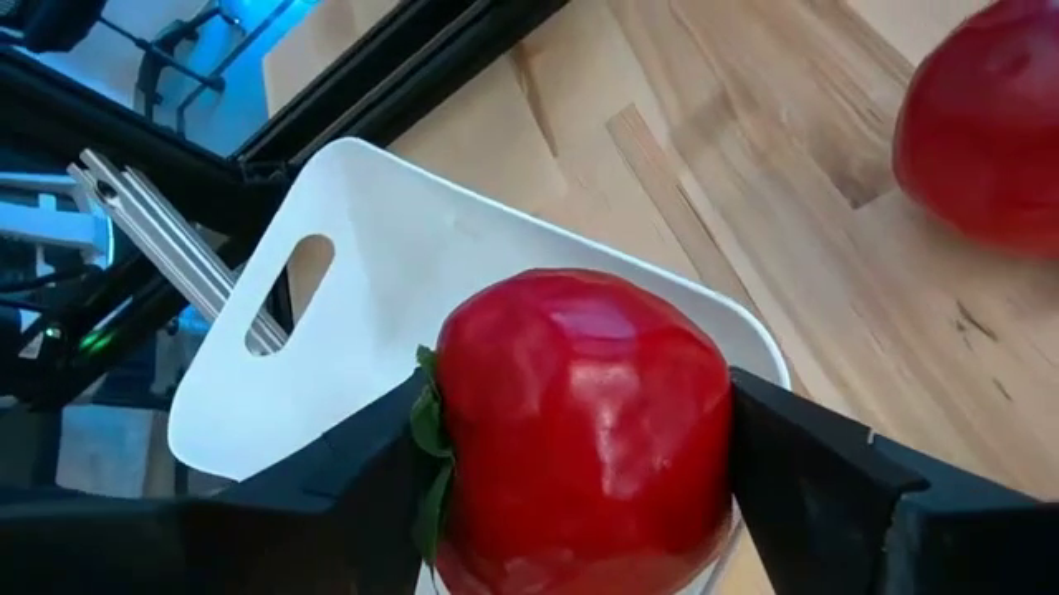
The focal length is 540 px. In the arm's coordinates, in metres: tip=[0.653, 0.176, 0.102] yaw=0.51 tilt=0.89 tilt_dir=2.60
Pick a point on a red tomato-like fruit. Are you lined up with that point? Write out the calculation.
Red tomato-like fruit: at (583, 372)
Spot straight below the gripper: (591, 388)
Offset right in the picture: about 0.012 m
Offset up in the picture: about -0.005 m (measured parallel to the ground, though from here the point appears above the landing spot)
Picture right, in the arm's axes = (cos(yaw), sin(yaw)) = (cos(0.51), sin(0.51)) = (0.873, 0.488)
Picture up, in the arm's axes = (-sin(yaw), cos(yaw)) = (-0.488, 0.873)
Move = offset right * picture right + offset up * picture up = 0.012 * (0.873, 0.488) + (-0.005) * (-0.488, 0.873) = (0.013, 0.001) m
New position = tip + move = (0.653, 0.176) + (0.013, 0.001) = (0.666, 0.177) m
Length of the move = sqrt(0.013^2 + 0.001^2) = 0.013 m
Lined up (within 0.02 m)? 0.013 < 0.02, so yes
